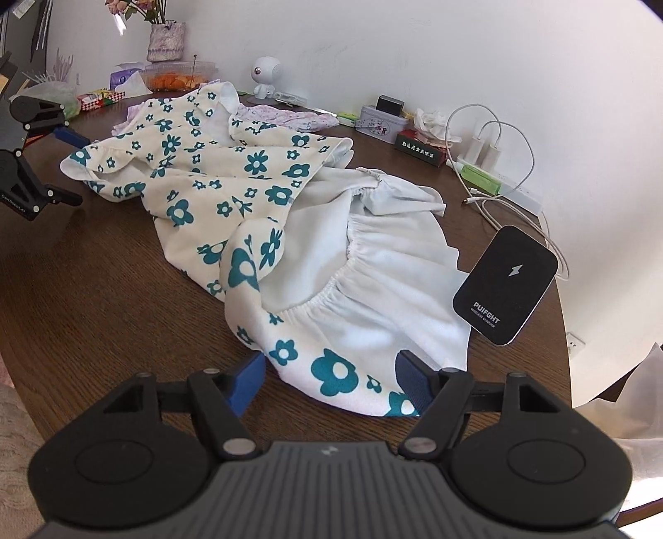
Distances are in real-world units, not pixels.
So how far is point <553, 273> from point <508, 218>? 13 in
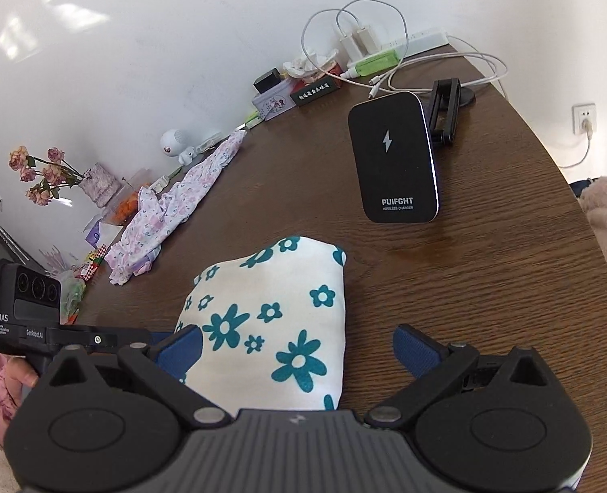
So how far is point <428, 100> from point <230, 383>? 15 in
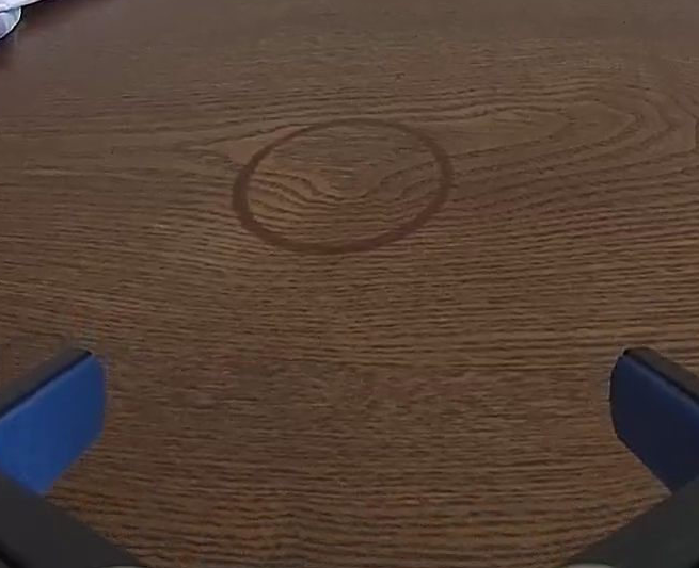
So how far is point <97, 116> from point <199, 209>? 4 in
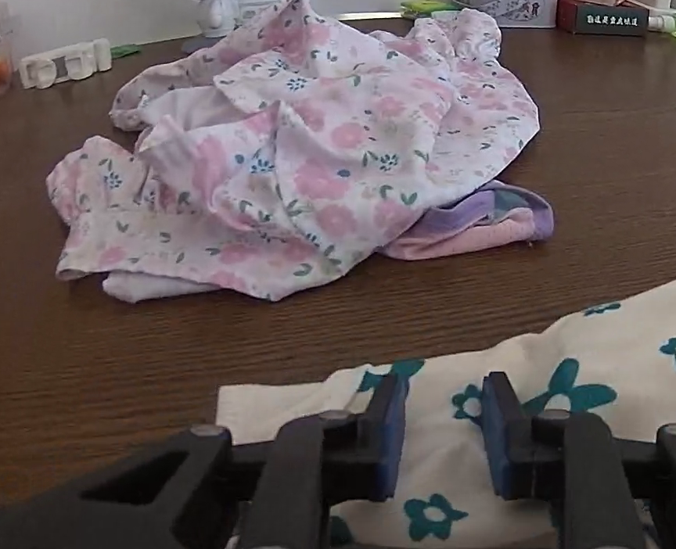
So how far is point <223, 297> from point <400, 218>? 3 in
